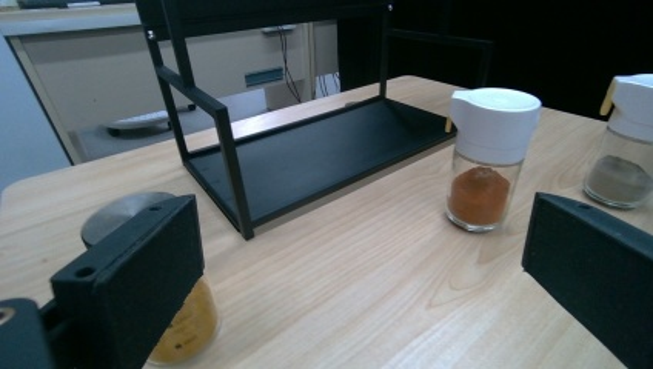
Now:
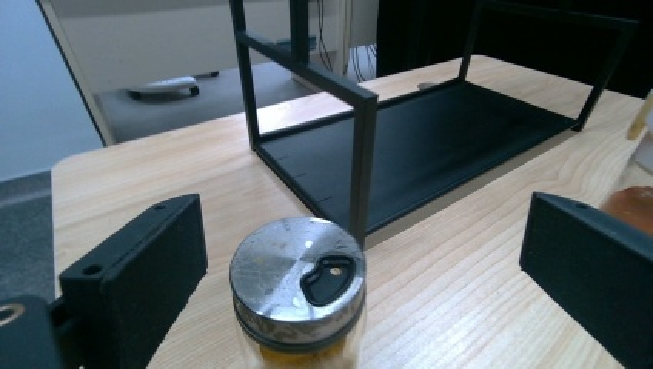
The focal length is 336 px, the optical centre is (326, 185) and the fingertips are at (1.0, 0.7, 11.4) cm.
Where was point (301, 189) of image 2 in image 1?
[214, 193]
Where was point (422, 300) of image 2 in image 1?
[292, 268]
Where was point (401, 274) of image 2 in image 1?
[280, 251]
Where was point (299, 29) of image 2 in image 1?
[183, 64]
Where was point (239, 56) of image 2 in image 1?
[162, 88]
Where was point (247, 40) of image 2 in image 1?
[163, 75]
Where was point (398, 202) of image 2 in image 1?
[290, 197]
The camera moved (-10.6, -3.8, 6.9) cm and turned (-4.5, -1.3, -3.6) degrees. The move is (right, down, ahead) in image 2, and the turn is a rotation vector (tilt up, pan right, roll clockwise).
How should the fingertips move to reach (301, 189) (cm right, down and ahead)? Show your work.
In image 1: (214, 193)
Lens distortion: small
With the camera's turn undone = (214, 193) rotated by (4.5, 1.3, 3.6) degrees = (223, 160)
Shift in x = 223 - 301 = -78 px
Pixels from centre = 223 - 326 = -103 px
Depth = (focal length * move right - pixels from centre * move ahead) / shift = (336 * (-10.6) - (-103) * 6.9) / (-78) = (-3561.6 - (-710.7)) / (-78) = -2850.9 / (-78) = 36.6 cm
Right of the camera = (x - centre x) * depth / focal length = (301 - 326) * 36.6 / 336 = -2.7 cm
Down from the camera = (y - centre y) * depth / focal length = (189 - 185) * 36.6 / 336 = 0.4 cm
From the fingertips = (right, down, depth) - fingertips = (-2.7, 0.4, 36.6) - (1.0, 0.7, 11.4) = (-3.7, -0.3, 25.2) cm
Would closing now pinch that exact spot? no
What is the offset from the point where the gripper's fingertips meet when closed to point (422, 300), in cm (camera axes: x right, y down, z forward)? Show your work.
In image 1: (292, 268)
Lens distortion: small
With the camera's turn undone = (292, 268) rotated by (4.5, 1.3, 3.6) degrees = (296, 238)
Shift in x = 296 - 422 = -126 px
Pixels from centre = 296 - 326 = -30 px
Depth = (focal length * move right - pixels from centre * move ahead) / shift = (336 * (-10.6) - (-30) * 6.9) / (-126) = (-3561.6 - (-207)) / (-126) = -3354.6 / (-126) = 26.6 cm
Right of the camera = (x - centre x) * depth / focal length = (422 - 326) * 26.6 / 336 = 7.6 cm
Down from the camera = (y - centre y) * depth / focal length = (300 - 185) * 26.6 / 336 = 9.1 cm
From the fingertips = (right, down, depth) - fingertips = (7.6, 9.1, 26.6) - (1.0, 0.7, 11.4) = (6.6, 8.4, 15.2) cm
Would closing now pinch that exact spot? no
